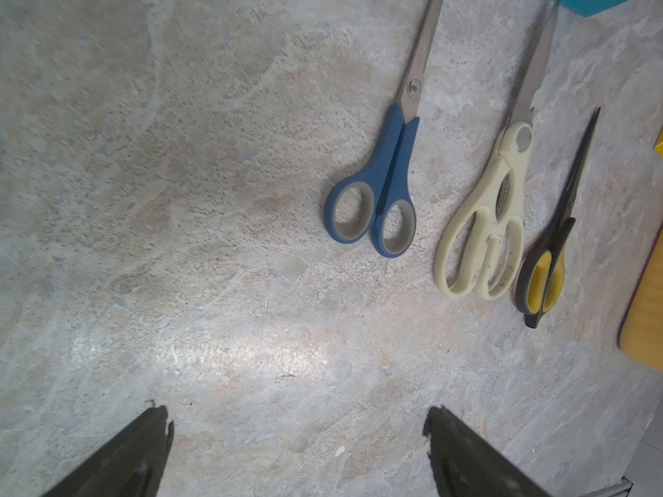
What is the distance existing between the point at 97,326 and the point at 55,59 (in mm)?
102

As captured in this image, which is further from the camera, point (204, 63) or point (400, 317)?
point (400, 317)

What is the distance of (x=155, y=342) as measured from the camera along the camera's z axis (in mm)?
128

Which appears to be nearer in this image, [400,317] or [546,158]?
[400,317]

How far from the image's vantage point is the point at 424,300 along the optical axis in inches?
8.49

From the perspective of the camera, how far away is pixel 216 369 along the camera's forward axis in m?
0.146

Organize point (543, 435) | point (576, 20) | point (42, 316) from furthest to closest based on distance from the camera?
point (543, 435) → point (576, 20) → point (42, 316)

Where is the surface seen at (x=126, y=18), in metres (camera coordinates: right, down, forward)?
(-0.080, -0.084, 0.103)

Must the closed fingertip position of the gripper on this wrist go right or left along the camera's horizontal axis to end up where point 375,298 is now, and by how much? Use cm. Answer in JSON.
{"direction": "right", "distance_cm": 3.9}

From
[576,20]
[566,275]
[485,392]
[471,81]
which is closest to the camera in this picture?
[471,81]

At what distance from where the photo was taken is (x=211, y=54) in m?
0.119

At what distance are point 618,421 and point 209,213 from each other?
26.52 inches

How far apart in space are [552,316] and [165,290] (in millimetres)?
358

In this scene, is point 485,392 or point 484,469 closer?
point 484,469

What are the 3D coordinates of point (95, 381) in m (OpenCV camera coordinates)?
(-0.113, 0.059, 0.118)

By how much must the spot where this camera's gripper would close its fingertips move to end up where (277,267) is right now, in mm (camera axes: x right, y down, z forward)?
(-20, -44, 61)

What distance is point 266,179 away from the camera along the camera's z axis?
141 mm

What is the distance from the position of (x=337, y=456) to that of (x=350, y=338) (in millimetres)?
90

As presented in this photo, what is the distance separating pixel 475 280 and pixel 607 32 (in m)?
0.210

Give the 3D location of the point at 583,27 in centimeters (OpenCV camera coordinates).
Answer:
(18.2, -15.1, 23.5)

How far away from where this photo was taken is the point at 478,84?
0.198 m

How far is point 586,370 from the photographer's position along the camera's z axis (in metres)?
0.381

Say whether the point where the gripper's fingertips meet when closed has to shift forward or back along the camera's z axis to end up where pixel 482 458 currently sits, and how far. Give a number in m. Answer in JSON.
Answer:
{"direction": "back", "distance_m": 0.022}

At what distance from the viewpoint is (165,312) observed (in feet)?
0.422

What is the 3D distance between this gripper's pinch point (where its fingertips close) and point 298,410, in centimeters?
9.9

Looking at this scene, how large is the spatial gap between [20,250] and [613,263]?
0.499m

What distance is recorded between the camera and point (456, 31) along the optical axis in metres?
0.181
